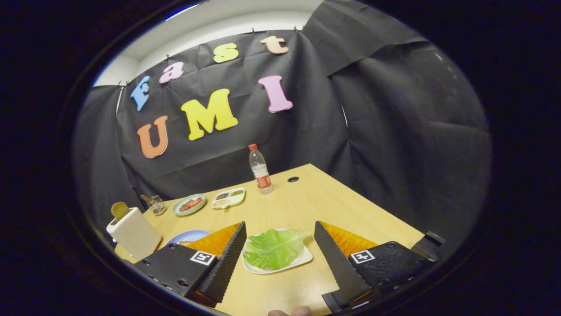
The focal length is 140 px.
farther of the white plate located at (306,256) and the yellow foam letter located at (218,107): yellow foam letter
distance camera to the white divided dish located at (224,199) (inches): 22.6
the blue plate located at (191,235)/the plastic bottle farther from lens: plastic bottle
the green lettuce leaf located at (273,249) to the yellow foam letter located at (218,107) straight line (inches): 37.3
